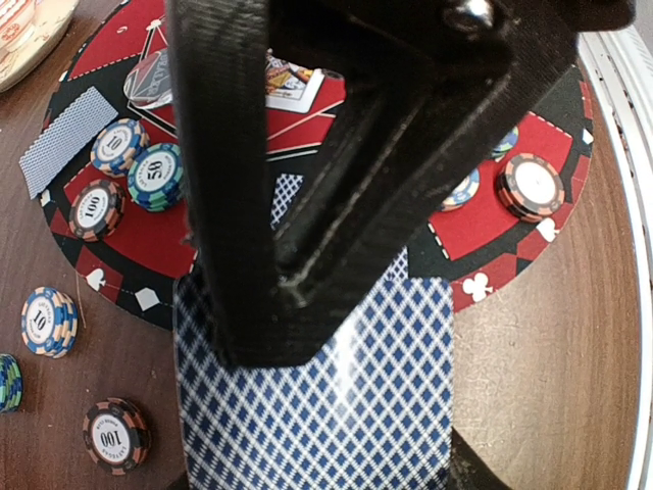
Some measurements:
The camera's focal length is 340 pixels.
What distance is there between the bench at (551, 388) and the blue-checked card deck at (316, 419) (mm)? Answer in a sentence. Taking depth into account, the bench at (551, 388) and the blue-checked card deck at (316, 419) are 149 mm apart.
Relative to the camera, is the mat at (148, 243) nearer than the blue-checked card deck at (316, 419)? No
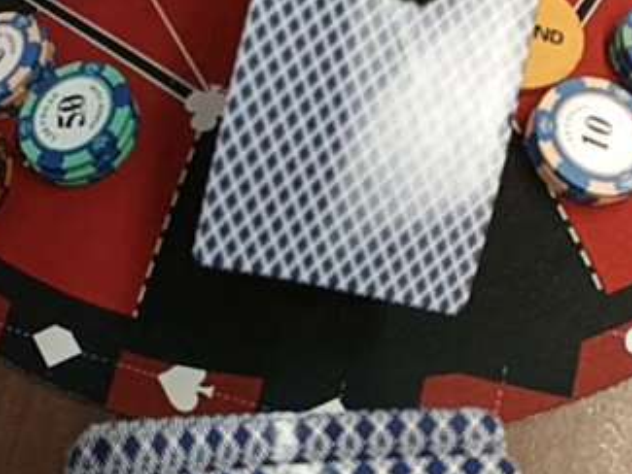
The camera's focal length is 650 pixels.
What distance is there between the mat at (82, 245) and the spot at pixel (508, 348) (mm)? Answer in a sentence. Taking depth into account, the mat at (82, 245) and the spot at pixel (508, 348) are 129 mm apart.
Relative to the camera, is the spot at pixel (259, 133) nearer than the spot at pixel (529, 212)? Yes
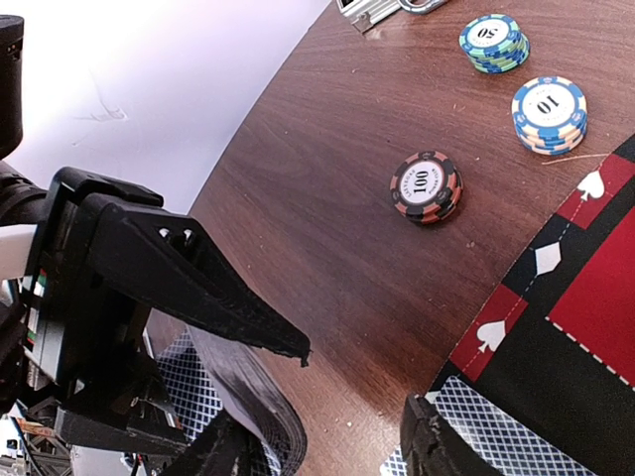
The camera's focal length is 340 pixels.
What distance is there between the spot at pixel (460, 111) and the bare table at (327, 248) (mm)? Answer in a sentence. Taking depth into account, the spot at pixel (460, 111) and the bare table at (327, 248) are 123 mm apart.
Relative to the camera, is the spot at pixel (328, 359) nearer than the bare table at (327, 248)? Yes
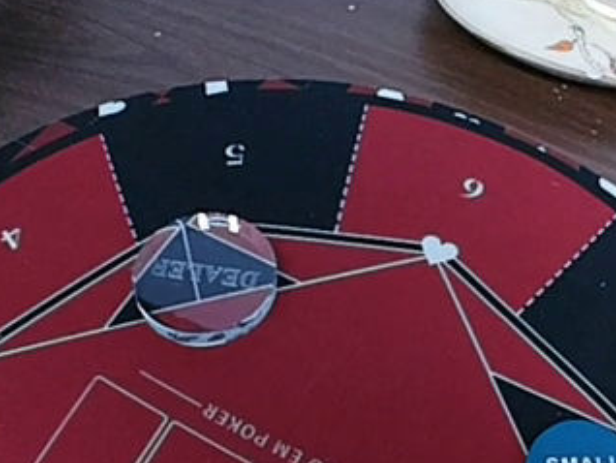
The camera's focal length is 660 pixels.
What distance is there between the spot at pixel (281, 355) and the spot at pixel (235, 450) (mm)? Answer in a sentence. Taking depth into account, the spot at pixel (281, 355) and the spot at pixel (235, 450) are 42 mm apart.
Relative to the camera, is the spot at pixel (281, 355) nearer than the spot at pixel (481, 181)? Yes
